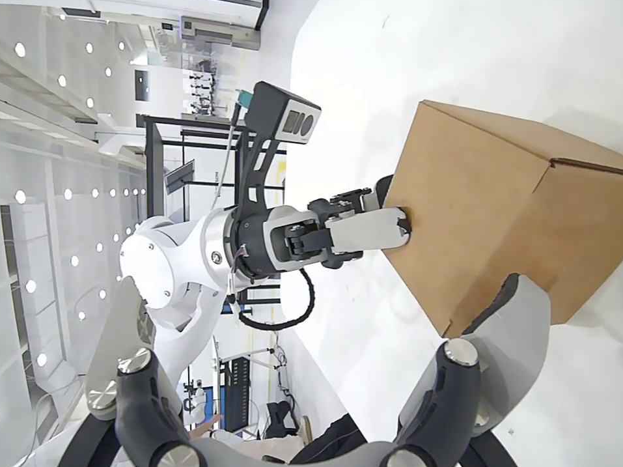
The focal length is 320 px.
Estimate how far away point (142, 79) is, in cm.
438.5
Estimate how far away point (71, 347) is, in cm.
486.6
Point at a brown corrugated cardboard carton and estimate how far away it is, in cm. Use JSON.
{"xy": [498, 195], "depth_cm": 11.2}
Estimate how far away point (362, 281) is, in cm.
37.1
